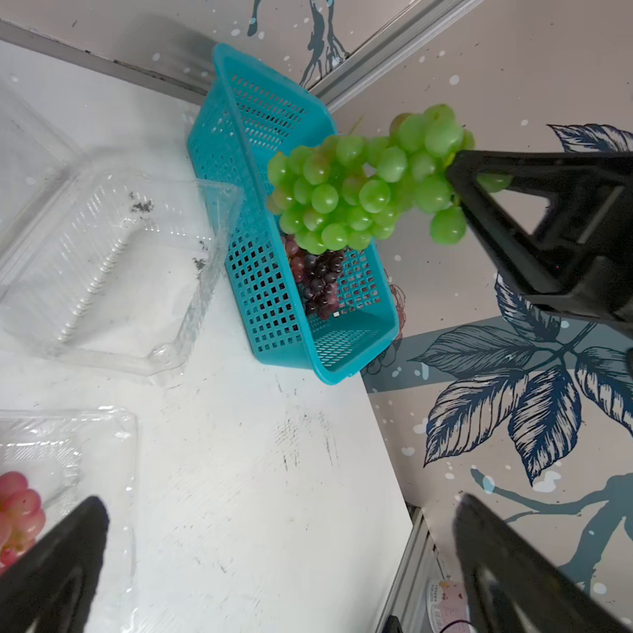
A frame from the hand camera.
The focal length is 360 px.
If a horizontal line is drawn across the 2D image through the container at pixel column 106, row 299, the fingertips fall below it.
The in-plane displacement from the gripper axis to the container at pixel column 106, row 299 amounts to 15cm left and 5cm down.
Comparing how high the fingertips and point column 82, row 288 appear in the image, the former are lower.
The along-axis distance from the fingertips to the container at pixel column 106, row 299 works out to 22cm.
